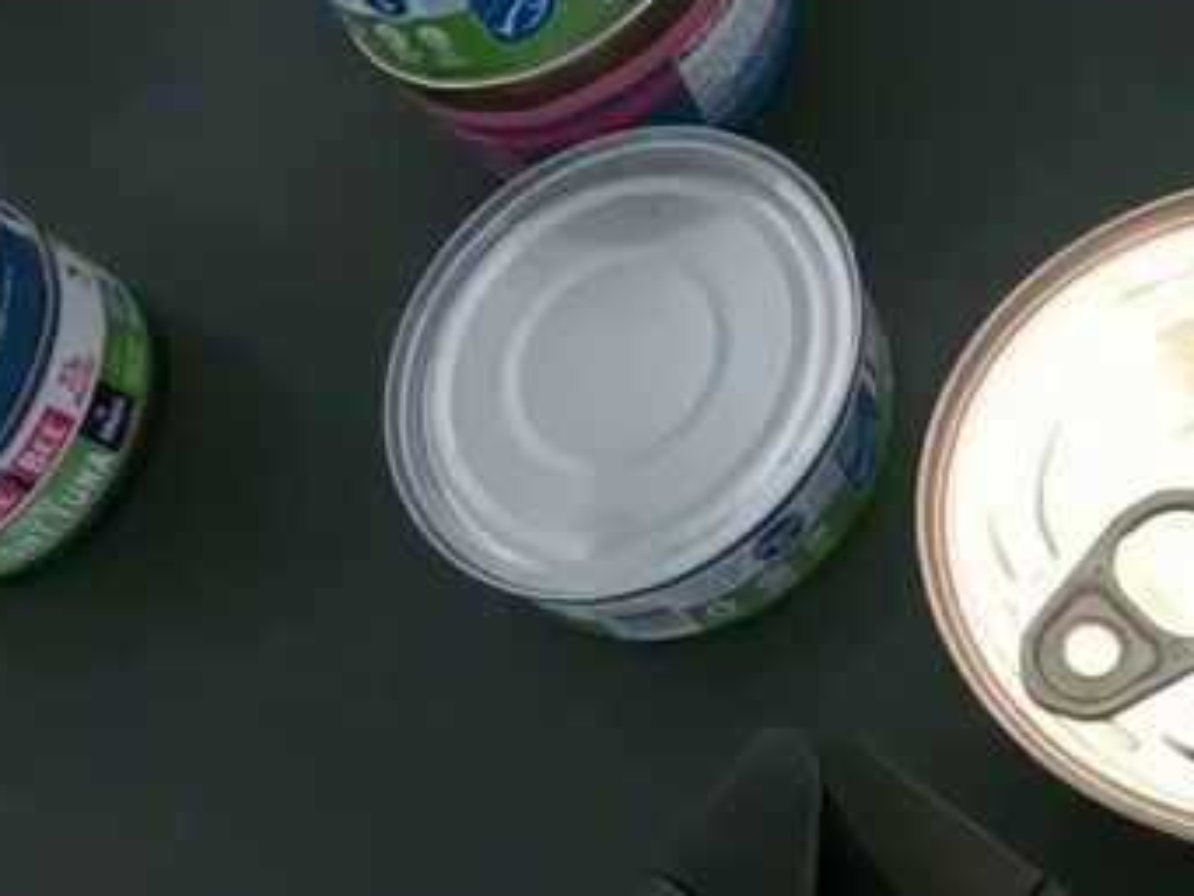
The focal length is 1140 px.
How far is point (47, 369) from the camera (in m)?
0.24
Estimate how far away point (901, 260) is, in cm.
21.2
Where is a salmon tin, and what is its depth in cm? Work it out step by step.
Location: (642, 386)
Edges: (393, 472), (871, 313)
Apparent span = √((871 − 393)² + (472 − 313)²) = 504 px
True span ≈ 8.4 cm
Distance from the camera = focal length × true span / apparent span = 1140 × 8.4 / 504 = 19.0 cm
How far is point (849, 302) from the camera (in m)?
0.17
